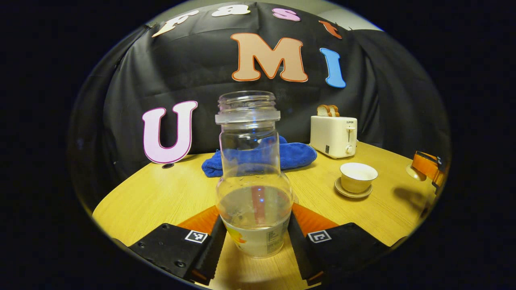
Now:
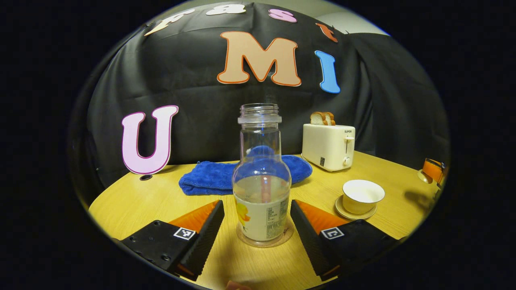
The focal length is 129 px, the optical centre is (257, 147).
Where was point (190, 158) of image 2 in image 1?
[210, 146]
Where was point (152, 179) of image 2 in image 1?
[173, 167]
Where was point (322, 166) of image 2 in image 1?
[327, 153]
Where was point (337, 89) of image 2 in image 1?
[342, 84]
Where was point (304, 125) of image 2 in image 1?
[312, 117]
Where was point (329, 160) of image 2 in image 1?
[333, 148]
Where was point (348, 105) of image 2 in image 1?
[354, 98]
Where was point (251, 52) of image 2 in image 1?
[260, 52]
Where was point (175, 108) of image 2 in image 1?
[195, 103]
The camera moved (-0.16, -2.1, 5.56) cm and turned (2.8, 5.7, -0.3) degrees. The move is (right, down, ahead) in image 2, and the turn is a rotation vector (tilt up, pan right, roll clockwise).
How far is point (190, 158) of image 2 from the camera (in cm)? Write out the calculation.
Same point in image 1: (210, 146)
Lens distortion: too large to triangulate
Depth ≈ 45.3 cm
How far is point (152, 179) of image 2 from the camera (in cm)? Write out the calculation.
Same point in image 1: (173, 167)
Lens distortion: too large to triangulate
Depth ≈ 29.9 cm
